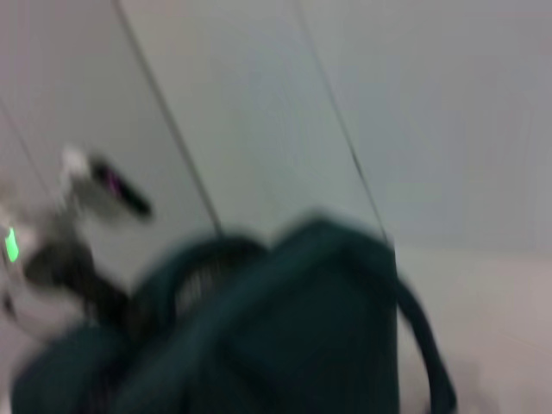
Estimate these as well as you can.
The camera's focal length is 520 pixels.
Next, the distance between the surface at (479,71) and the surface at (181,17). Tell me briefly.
Best guess: 63.1 cm.

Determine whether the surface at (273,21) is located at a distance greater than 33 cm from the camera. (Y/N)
Y

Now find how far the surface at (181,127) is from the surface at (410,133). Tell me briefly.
~72.6 cm

